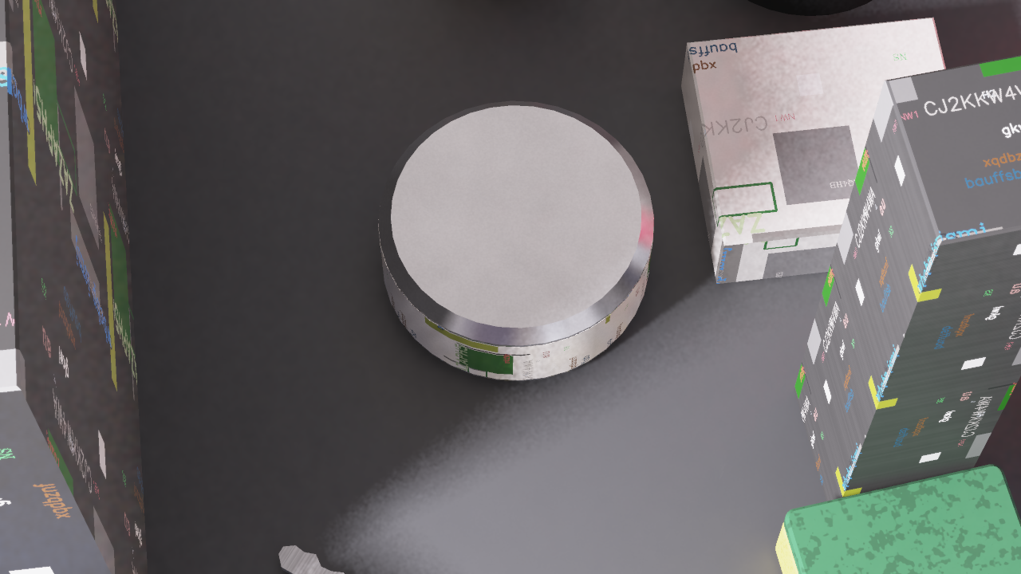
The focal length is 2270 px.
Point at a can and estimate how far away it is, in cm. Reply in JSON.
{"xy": [515, 240], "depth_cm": 69.2}
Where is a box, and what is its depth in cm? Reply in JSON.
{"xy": [789, 135], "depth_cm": 71.6}
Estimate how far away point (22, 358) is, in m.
0.495
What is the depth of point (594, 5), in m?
0.770
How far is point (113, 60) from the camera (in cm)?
74.3
